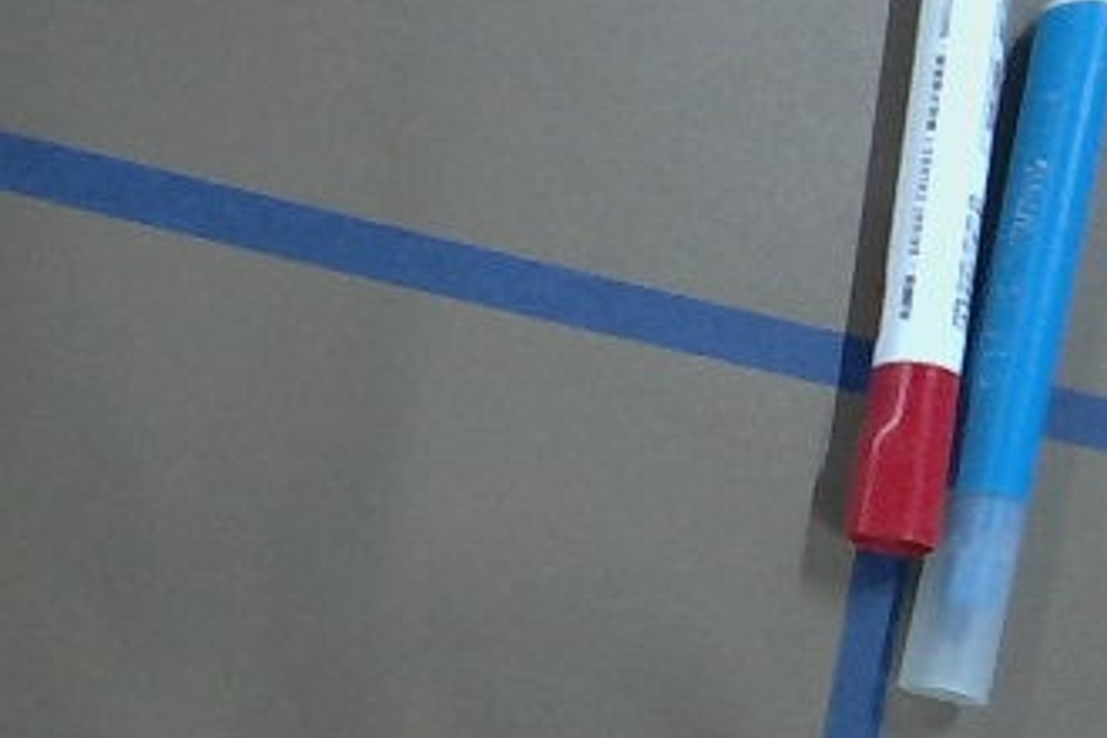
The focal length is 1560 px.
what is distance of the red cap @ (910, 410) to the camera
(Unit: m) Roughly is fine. about 0.27 m
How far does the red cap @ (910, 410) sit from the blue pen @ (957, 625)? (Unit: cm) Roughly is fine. about 4 cm
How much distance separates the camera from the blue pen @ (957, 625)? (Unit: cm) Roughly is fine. about 27 cm
